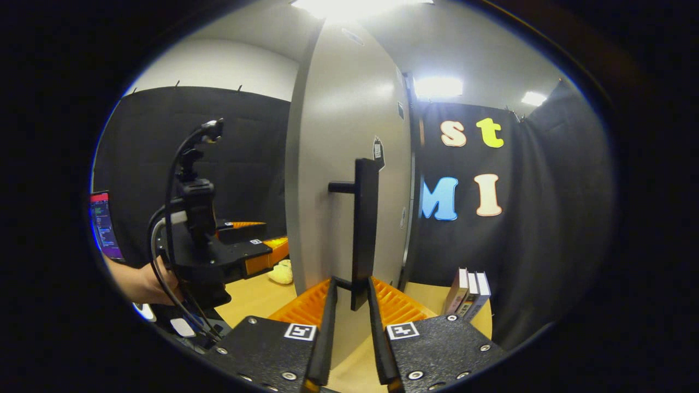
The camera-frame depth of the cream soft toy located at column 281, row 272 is 61.5 cm.
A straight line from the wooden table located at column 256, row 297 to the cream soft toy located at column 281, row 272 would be 19.3 cm long.
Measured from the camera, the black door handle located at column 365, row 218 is 12.6 cm away.
